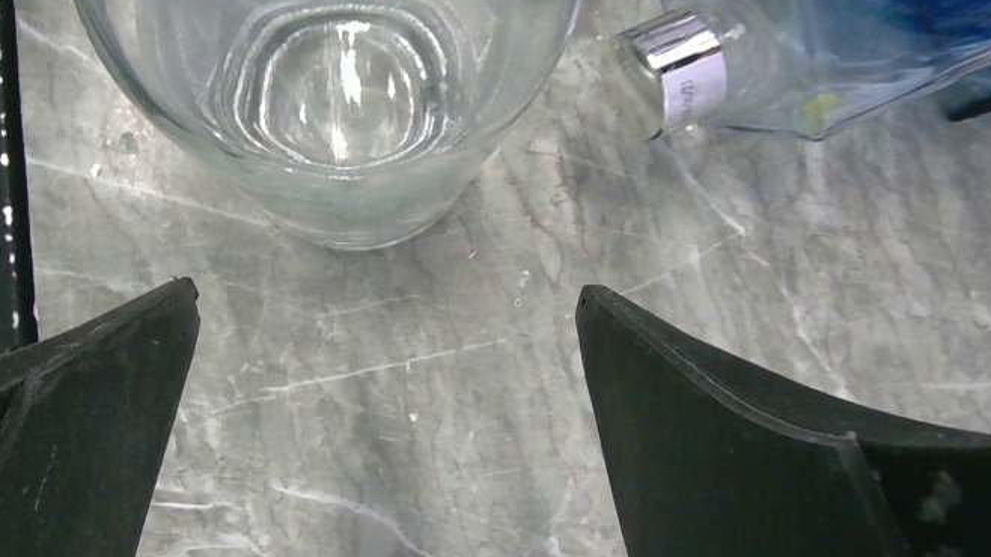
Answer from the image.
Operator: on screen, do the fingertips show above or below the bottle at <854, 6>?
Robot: The fingertips appear below the bottle at <854, 6> in the image.
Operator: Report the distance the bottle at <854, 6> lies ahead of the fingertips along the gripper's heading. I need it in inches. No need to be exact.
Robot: Ignoring sideways offset, the bottle at <854, 6> is ahead of the fingertips along the tool axis by 3 in.
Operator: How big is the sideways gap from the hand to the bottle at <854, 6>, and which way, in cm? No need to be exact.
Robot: The lateral shift required before the jaws line up with the bottle at <854, 6> is 13 cm to the right.
